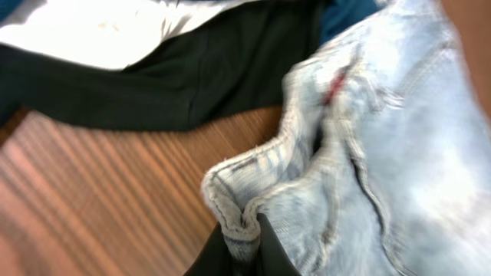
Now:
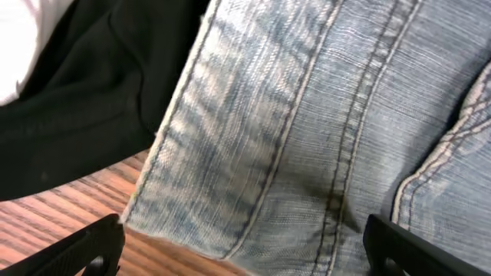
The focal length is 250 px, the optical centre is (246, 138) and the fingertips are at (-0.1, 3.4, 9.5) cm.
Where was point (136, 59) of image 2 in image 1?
[199, 83]
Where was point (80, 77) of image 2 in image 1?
[162, 76]
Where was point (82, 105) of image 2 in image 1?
[153, 92]
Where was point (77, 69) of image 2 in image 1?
[163, 72]
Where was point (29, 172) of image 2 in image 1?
[96, 114]
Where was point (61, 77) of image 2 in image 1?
[151, 72]
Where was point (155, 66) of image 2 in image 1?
[208, 91]
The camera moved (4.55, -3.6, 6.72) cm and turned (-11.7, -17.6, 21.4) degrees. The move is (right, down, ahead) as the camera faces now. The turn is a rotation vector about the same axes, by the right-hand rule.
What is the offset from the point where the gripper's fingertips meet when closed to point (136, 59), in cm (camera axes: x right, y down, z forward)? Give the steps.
In image 1: (199, 83)
Lens distortion: small
Without the rotation = (199, 83) rotated by (11.7, 17.6, -21.4) degrees = (247, 37)
Shift in x = 247 - 136 = 111 px
Pixels from centre = 247 - 246 = 1 px
Depth = (focal length * move right - pixels from centre * move ahead) / shift = (250 * 4.55 - 1 * 6.72) / 111 = (1137.5 - 6.72) / 111 = 1130.78 / 111 = 10.2 cm
Right of the camera = (x - centre x) * depth / focal length = (136 - 246) * 10.2 / 250 = -4.5 cm
Down from the camera = (y - centre y) * depth / focal length = (59 - 138) * 10.2 / 250 = -3.2 cm
Offset = (right, down, depth) - fingertips = (-4.5, -3.2, 10.2) - (-0.1, 3.4, 9.5) = (-4.4, -6.6, 0.7) cm
Would the fingertips close on that exact spot? no
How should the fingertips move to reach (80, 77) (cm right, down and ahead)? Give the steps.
In image 1: (162, 76)
Lens distortion: small
Without the rotation = (162, 76) rotated by (11.7, 17.6, -21.4) degrees = (212, 47)
Shift in x = 212 - 80 = 132 px
Pixels from centre = 212 - 246 = -34 px
Depth = (focal length * move right - pixels from centre * move ahead) / shift = (250 * 4.55 - (-34) * 6.72) / 132 = (1137.5 - (-228.48)) / 132 = 1365.98 / 132 = 10.3 cm
Right of the camera = (x - centre x) * depth / focal length = (80 - 246) * 10.3 / 250 = -6.8 cm
Down from the camera = (y - centre y) * depth / focal length = (77 - 138) * 10.3 / 250 = -2.5 cm
Offset = (right, down, depth) - fingertips = (-6.8, -2.5, 10.3) - (-0.1, 3.4, 9.5) = (-6.7, -5.9, 0.8) cm
Would the fingertips close on that exact spot? no
